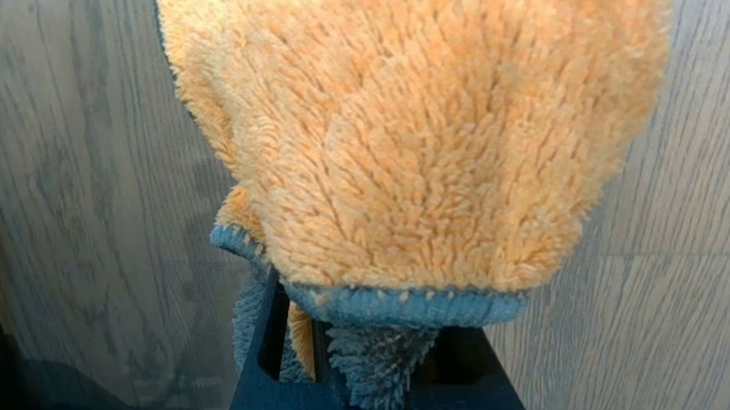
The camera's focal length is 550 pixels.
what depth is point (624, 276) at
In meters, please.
In this image, the depth of point (624, 276) is roughly 0.508 m.

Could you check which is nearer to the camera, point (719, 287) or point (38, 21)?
Comparing how far point (719, 287) and point (38, 21) are from the camera, the nearer is point (38, 21).

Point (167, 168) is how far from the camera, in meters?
Seen from the camera, point (167, 168) lies at a depth of 0.442 m.

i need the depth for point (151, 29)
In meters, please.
Looking through the camera, point (151, 29) is about 0.406 m away.

